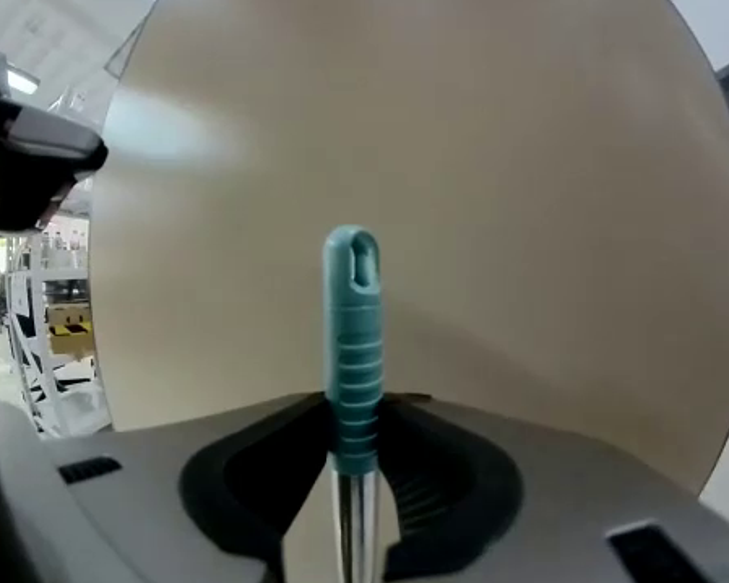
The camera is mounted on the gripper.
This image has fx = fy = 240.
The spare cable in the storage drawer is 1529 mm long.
Prompt: Based on this photo, what's the distance between the surface at (447, 166) and the teal ribbed grip at (353, 349)?
Response: 0.144 m

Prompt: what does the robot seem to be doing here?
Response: The gripper seems to be holding a utensil or tool by its handle.

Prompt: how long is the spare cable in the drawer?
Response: 1529 mm

Prompt: Check whether the distance from the camera to the surface at (445, 323) is below 0.2 m.
Response: yes

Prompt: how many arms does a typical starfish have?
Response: Five

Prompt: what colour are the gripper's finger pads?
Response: Black

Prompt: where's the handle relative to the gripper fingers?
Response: The handle is between the two gripper fingers.

Prompt: How far away from the viewer does the teal ribbed grip at (353, 349) sit?
Response: 0.092 m

Prompt: Please report the distance between the lens and the surface at (468, 231).
Response: 0.160 m

